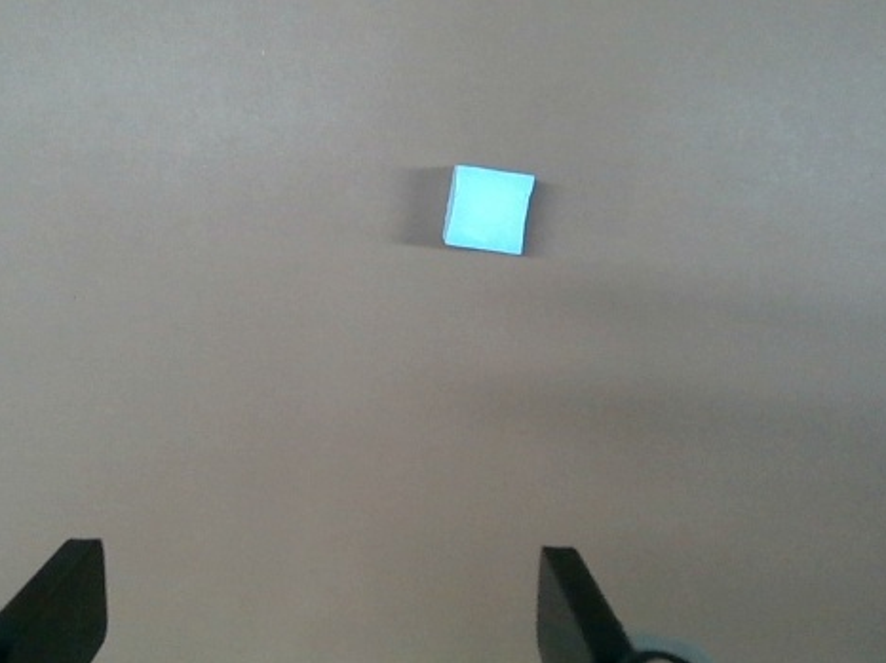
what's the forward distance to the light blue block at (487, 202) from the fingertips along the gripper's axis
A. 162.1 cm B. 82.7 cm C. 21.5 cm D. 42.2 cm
D
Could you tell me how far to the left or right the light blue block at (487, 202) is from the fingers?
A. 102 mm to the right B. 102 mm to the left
A
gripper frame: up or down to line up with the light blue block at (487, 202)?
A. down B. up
B
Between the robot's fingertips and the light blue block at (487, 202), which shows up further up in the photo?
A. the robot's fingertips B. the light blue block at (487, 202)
B
